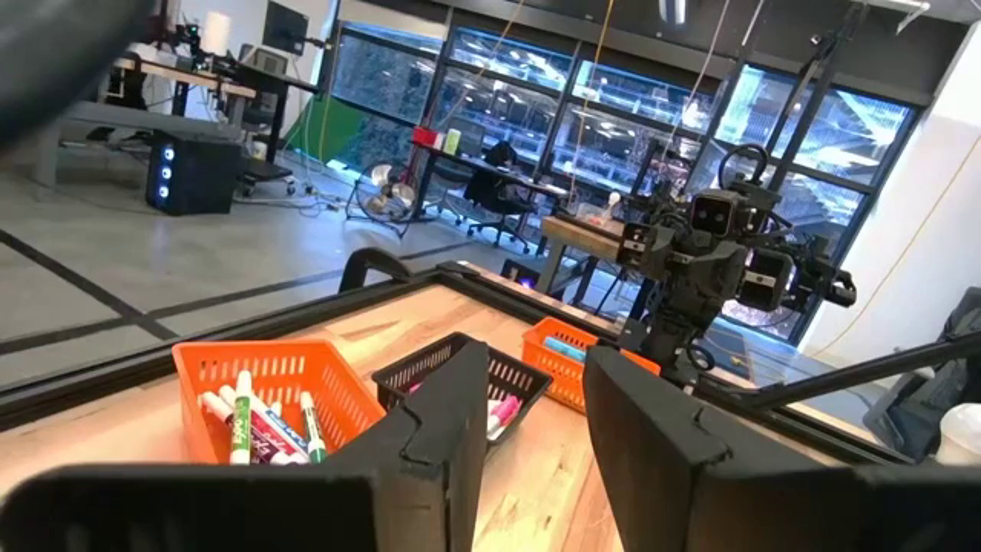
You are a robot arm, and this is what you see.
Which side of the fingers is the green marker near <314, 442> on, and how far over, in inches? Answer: Left: 5.1in
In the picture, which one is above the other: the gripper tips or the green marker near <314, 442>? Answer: The gripper tips
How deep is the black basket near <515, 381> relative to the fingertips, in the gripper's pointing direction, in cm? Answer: 33.3cm
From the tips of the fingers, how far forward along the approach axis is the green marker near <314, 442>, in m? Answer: 0.176m
